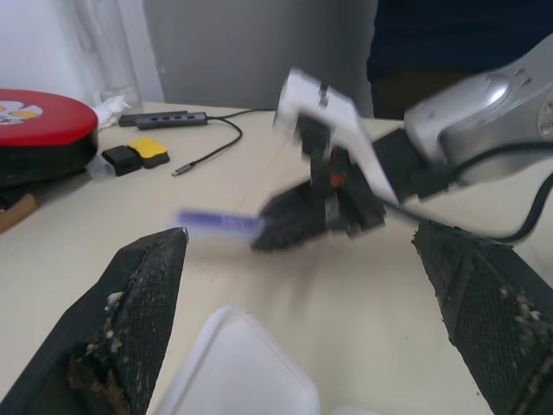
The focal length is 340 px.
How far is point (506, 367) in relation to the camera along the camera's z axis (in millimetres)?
65

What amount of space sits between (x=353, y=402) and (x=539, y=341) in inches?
6.66

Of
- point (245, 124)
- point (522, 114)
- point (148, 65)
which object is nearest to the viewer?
point (522, 114)

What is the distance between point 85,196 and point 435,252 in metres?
0.443

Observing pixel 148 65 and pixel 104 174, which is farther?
pixel 148 65

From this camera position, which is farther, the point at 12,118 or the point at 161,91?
the point at 161,91

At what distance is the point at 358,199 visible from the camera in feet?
0.728

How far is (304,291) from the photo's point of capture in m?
0.270

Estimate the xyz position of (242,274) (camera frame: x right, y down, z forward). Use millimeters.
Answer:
(-29, 56, 288)

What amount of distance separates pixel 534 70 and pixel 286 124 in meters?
0.144

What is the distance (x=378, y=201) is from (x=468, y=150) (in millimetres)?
63

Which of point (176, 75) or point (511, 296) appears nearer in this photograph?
point (511, 296)

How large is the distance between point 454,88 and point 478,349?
0.639 ft

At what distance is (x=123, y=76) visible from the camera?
64.9cm

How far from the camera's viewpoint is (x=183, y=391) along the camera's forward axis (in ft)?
0.676

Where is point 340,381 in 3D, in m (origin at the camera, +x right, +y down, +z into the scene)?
(0.039, 0.108, 0.210)

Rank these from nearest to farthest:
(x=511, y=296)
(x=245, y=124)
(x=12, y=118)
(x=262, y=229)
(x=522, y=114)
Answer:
(x=511, y=296)
(x=522, y=114)
(x=262, y=229)
(x=12, y=118)
(x=245, y=124)

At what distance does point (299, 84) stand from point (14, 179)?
0.349 metres

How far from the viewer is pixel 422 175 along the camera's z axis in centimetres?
22.1

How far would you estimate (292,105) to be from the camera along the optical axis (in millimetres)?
190

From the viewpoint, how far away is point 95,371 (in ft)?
0.184

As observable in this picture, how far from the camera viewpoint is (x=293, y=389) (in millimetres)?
206

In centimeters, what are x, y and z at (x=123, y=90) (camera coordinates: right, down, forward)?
(-29.5, -22.9, 65.3)
